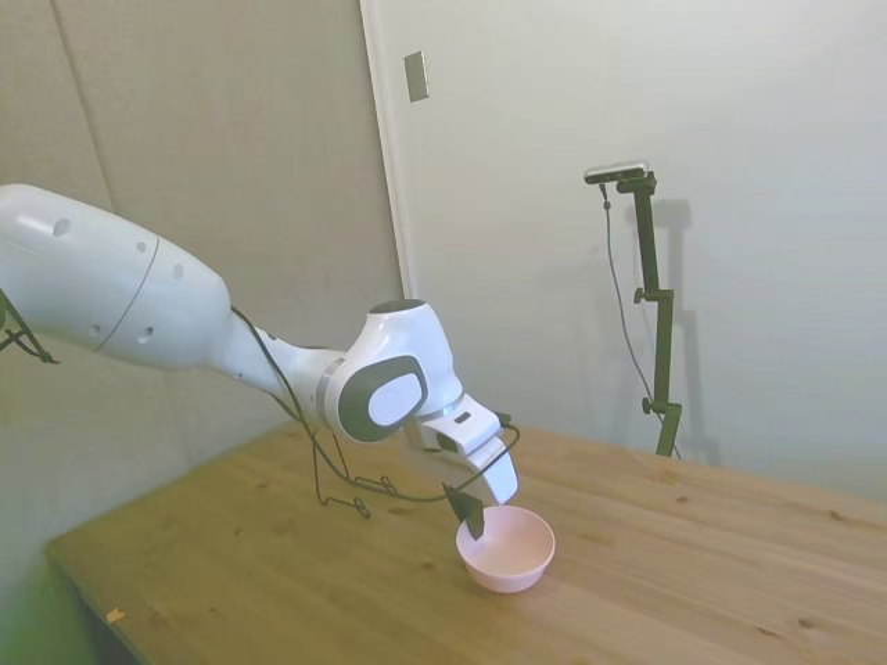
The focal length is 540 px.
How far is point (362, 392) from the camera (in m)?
0.554
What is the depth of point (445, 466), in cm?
68.8
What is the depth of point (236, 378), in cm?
59.3
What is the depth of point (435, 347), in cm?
62.4
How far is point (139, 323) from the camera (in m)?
0.416
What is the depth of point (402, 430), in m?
0.738
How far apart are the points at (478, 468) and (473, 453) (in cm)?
1.8
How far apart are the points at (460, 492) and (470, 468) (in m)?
0.073
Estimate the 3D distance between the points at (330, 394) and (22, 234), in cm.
29.1
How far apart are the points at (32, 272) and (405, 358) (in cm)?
33.2
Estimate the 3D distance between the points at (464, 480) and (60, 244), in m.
0.475
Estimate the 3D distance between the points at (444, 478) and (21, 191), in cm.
52.5
